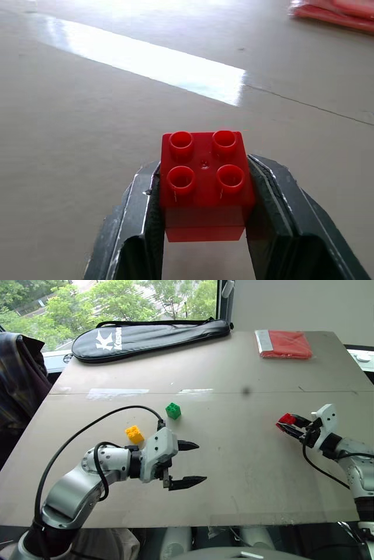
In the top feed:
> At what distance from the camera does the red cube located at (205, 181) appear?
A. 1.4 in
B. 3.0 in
B
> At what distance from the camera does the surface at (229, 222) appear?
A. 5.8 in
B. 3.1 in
B
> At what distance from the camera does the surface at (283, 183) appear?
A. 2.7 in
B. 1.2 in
A
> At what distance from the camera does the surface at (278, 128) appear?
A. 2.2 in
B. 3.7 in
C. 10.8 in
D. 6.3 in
D
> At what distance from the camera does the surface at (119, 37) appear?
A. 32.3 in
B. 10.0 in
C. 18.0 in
B
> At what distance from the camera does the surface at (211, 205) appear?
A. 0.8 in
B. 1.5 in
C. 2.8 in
C
